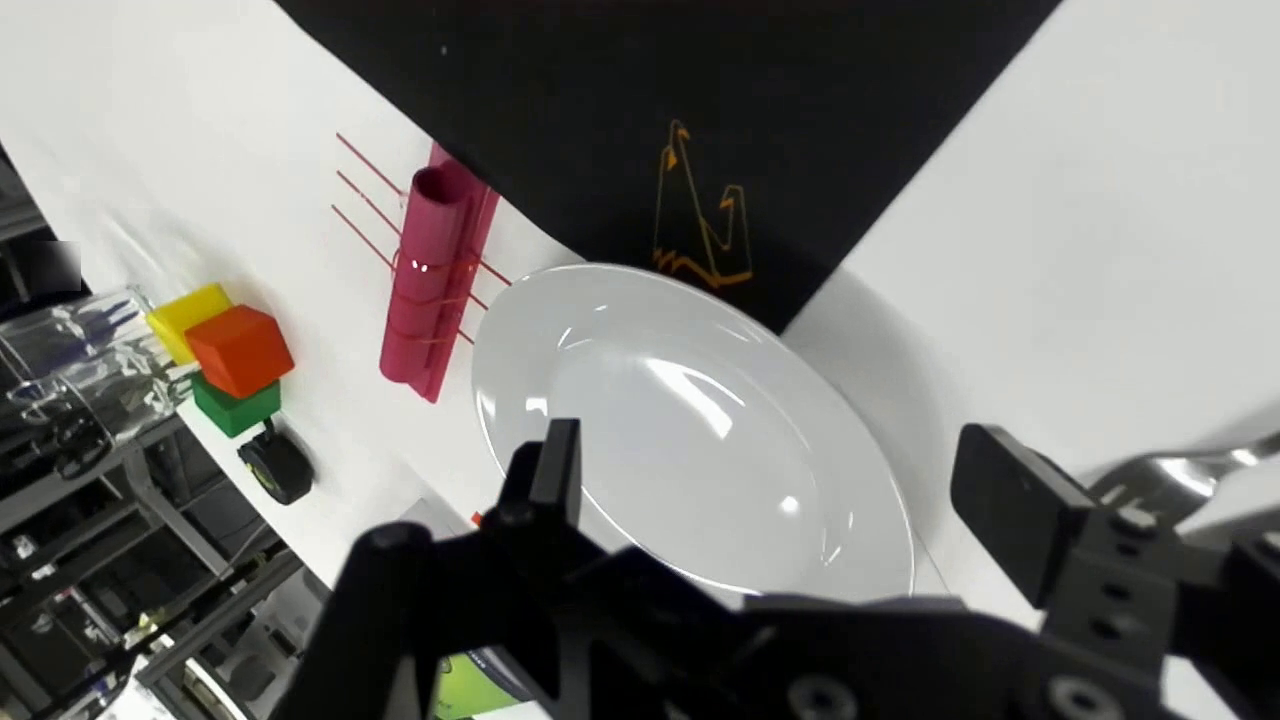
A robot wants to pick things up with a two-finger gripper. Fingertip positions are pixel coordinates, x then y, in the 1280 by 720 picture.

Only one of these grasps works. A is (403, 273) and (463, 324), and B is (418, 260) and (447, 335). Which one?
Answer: A

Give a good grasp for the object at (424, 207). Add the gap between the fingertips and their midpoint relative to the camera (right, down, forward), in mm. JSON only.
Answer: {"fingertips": [[388, 254], [483, 327]], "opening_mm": 74, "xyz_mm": [-110, -39, 388]}

